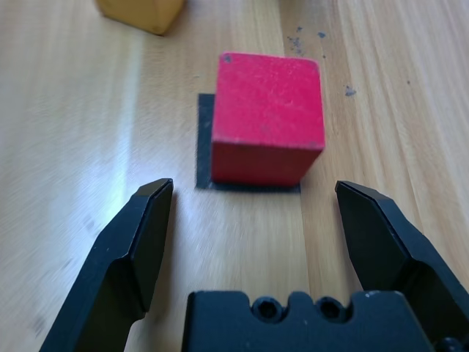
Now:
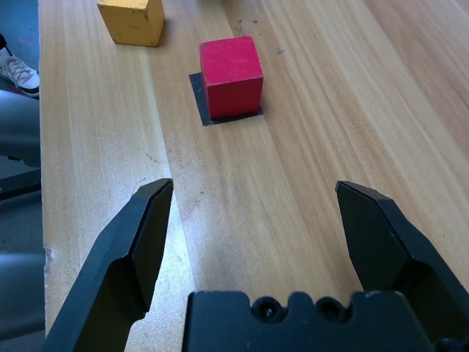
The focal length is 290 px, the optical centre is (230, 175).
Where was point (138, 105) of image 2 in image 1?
[102, 125]
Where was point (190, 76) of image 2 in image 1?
[201, 97]
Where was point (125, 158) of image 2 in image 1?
[49, 214]
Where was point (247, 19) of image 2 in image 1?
[310, 28]
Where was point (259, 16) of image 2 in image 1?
[329, 28]
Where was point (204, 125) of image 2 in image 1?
[198, 186]
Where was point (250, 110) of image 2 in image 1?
[282, 184]
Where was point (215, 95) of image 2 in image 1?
[225, 155]
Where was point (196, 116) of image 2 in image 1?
[189, 168]
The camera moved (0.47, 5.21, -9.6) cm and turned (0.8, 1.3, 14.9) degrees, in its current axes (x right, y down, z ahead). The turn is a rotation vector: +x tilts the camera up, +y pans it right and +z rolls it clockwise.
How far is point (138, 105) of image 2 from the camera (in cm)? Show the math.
In image 1: (102, 125)
Lens distortion: small
With the camera's turn undone = (102, 125) rotated by (-0.8, -1.3, -14.9) degrees = (86, 164)
Shift in y = 164 - 105 = 59 px
Pixels from centre = 164 - 175 = -11 px
Depth = (focal length × move down - pixels from centre × move ahead) / shift = (290 × 5.21 - (-11) × (-9.6)) / 59 = (1510.9 - 105.6) / 59 = 1405.3 / 59 = 23.8 cm
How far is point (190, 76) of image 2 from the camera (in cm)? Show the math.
In image 1: (201, 97)
Lens distortion: small
With the camera's turn undone = (201, 97) rotated by (-0.8, -1.3, -14.9) degrees = (176, 112)
Shift in y = 112 - 76 = 36 px
Pixels from centre = 112 - 175 = -63 px
Depth = (focal length × move down - pixels from centre × move ahead) / shift = (290 × 5.21 - (-63) × (-9.6)) / 36 = (1510.9 - 604.8) / 36 = 906.1 / 36 = 25.2 cm
